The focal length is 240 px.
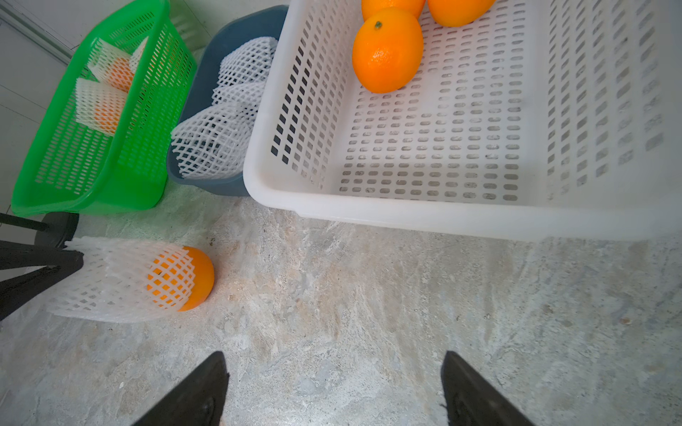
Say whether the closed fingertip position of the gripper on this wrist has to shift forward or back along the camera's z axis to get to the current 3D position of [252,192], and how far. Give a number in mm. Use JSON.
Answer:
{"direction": "forward", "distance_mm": 101}

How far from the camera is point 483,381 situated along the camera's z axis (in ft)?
0.246

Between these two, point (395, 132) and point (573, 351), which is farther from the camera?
point (395, 132)

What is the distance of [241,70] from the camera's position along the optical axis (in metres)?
0.344

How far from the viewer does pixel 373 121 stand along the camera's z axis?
0.287 metres

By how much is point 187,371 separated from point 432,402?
284mm

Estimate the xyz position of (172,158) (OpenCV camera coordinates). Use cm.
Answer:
(-21.1, -8.3, 31.9)

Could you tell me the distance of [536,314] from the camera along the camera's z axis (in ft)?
0.629

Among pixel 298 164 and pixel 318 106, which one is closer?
pixel 298 164

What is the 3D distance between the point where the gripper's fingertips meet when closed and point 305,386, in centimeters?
18.0

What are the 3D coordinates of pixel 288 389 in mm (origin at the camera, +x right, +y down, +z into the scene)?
(-43, 158, 248)

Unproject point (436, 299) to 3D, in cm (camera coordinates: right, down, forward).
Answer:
(9.7, 6.3, 22.0)

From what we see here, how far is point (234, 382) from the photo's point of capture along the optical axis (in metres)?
0.271

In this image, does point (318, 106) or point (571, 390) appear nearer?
point (571, 390)

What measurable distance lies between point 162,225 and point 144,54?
0.243 m

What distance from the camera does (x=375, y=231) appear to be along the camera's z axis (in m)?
0.258

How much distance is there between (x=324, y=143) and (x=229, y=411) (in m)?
0.298

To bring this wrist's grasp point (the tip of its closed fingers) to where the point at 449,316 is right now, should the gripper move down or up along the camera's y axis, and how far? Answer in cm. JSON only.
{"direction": "down", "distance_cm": 2.5}

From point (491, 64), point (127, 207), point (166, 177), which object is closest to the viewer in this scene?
point (491, 64)

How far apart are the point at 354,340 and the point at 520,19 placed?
1.182 ft

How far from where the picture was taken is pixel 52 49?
0.587 meters

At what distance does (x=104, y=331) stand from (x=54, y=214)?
31.9 centimetres

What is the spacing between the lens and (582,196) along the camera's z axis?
0.161 metres

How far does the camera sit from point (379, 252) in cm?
25.1

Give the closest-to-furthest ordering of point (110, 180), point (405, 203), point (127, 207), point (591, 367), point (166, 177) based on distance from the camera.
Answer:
point (405, 203) → point (591, 367) → point (110, 180) → point (127, 207) → point (166, 177)

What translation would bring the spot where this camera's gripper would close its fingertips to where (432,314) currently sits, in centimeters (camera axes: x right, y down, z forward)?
(9.2, 2.5, 12.3)

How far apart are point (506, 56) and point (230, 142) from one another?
1.080 ft
